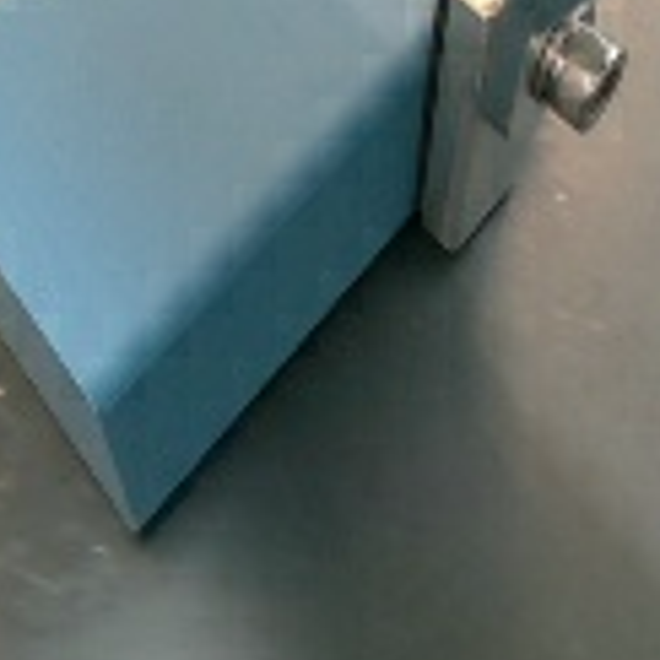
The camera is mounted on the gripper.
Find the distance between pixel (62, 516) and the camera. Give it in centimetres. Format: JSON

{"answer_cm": 12.0}

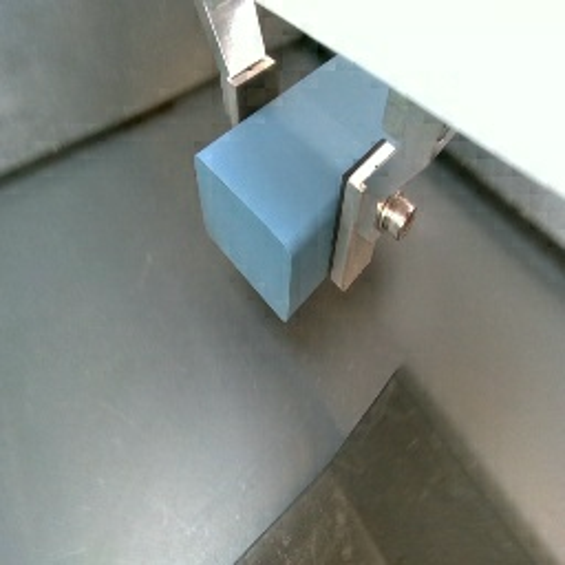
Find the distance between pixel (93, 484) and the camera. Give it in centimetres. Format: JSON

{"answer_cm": 13.3}

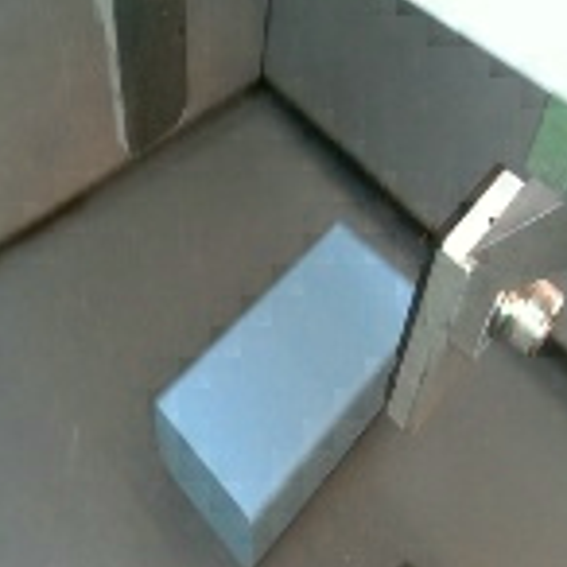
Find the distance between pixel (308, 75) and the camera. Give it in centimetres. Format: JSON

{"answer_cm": 33.9}

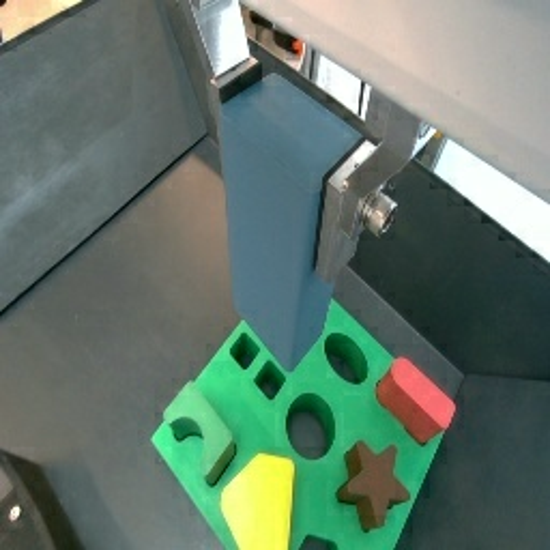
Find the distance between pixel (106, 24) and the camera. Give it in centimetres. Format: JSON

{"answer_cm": 50.4}

